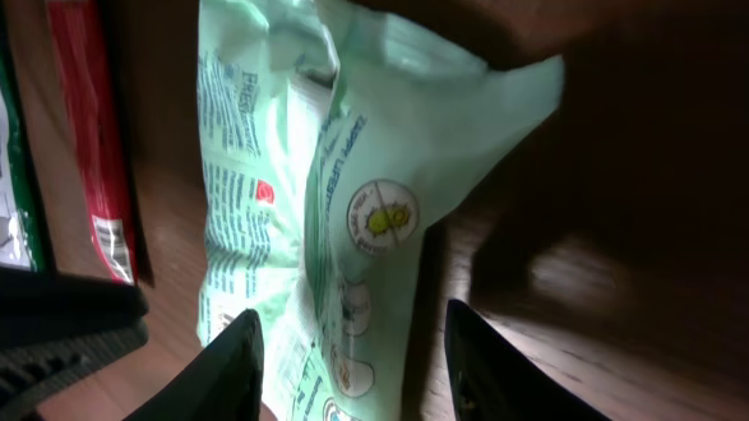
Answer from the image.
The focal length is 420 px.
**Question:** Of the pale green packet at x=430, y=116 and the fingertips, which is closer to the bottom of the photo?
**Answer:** The fingertips.

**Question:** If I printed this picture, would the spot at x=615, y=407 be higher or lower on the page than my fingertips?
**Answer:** Lower.

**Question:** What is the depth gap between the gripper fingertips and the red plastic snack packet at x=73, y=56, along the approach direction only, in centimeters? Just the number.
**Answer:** 8.5

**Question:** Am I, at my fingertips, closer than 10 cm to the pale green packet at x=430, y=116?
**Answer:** Yes.

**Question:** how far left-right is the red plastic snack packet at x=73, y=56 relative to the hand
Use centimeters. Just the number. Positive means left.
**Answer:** 10.0

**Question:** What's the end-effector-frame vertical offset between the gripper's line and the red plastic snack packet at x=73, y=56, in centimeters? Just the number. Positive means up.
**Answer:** 5.3

